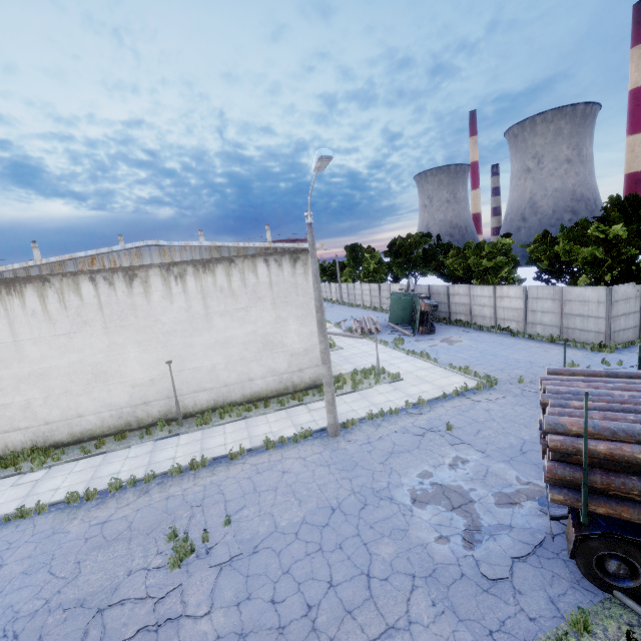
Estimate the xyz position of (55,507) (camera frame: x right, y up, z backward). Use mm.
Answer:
(-8924, -6293, -10797)

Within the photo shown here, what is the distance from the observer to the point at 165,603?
704 cm

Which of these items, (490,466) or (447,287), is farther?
(447,287)

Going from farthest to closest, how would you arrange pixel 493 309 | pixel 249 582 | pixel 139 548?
pixel 493 309 > pixel 139 548 > pixel 249 582

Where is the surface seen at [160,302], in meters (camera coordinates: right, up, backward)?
(-7.80, 0.86, -15.65)

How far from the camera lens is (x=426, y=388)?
668 inches

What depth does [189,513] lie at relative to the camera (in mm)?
9625

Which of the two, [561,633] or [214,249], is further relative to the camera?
[214,249]

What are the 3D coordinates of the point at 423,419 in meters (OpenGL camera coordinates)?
(4.41, -4.24, -13.77)

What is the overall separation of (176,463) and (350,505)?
6604 millimetres

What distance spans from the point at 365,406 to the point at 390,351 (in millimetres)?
9736

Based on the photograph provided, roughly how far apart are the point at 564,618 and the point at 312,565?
497 cm

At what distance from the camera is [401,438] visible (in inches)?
492

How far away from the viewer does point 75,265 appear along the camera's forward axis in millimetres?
14391

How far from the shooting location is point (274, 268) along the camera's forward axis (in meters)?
17.2

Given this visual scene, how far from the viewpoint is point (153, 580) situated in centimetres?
760

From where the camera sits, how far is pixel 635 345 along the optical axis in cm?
1972

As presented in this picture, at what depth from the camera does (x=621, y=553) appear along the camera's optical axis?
235 inches

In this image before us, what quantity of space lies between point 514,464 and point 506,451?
73 centimetres

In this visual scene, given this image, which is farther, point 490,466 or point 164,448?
point 164,448

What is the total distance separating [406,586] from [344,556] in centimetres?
154

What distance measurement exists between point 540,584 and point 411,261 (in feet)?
124

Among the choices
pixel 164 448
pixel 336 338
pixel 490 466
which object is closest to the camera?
pixel 490 466
